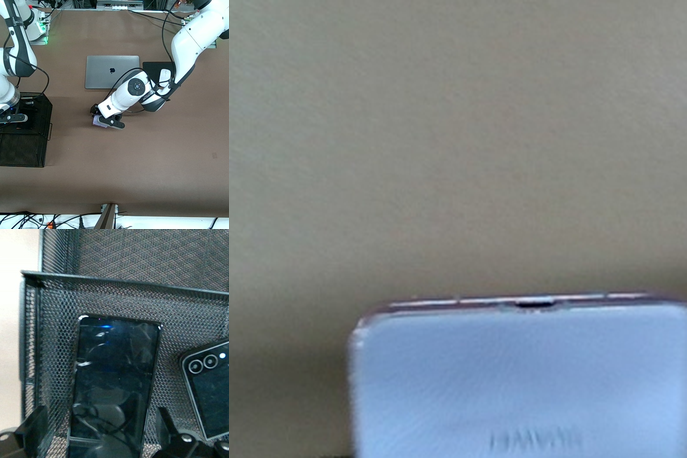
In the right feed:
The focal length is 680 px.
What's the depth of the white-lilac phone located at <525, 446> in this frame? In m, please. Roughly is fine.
0.14 m
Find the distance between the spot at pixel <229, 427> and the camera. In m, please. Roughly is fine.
0.19 m
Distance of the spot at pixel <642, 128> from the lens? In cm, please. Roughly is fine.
22 cm
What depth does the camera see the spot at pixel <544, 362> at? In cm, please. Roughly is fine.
14 cm
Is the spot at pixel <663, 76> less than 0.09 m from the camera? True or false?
false
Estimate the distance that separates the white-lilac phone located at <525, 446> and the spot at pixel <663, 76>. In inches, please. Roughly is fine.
5 in
